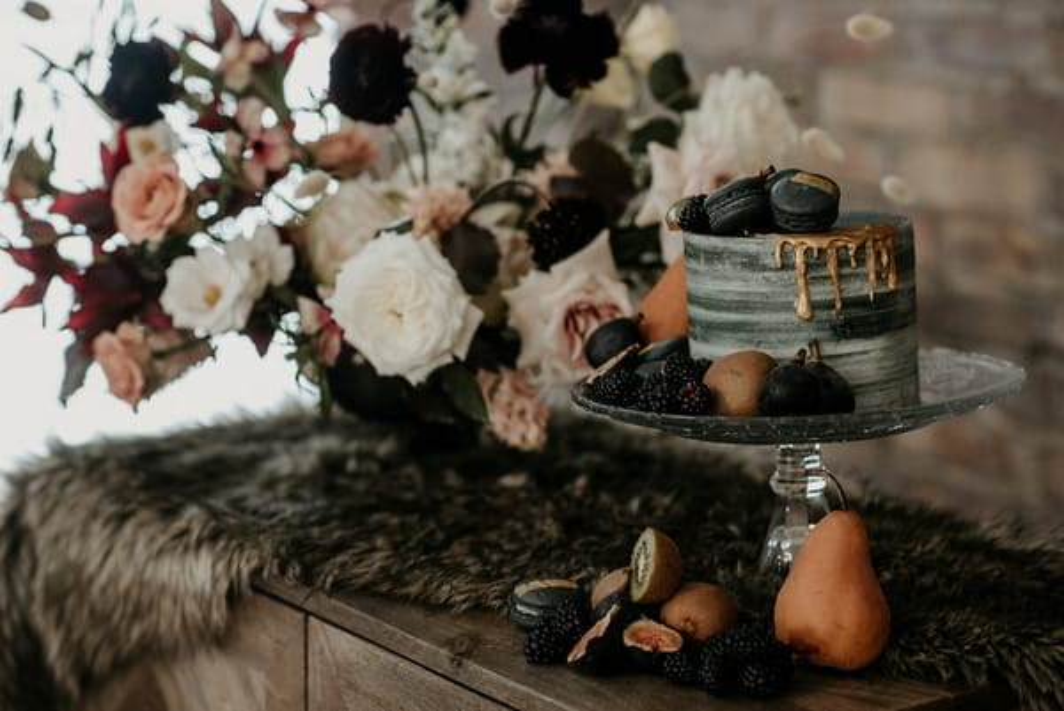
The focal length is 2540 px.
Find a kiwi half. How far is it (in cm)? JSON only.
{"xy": [655, 568], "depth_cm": 156.3}
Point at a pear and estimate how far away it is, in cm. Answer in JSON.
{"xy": [834, 598], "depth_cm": 151.7}
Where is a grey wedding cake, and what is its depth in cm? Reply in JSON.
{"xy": [814, 300], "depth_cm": 158.5}
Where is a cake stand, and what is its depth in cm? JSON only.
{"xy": [807, 437], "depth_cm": 156.2}
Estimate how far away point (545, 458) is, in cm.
207.9
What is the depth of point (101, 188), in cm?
197.7
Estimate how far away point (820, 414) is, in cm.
155.8
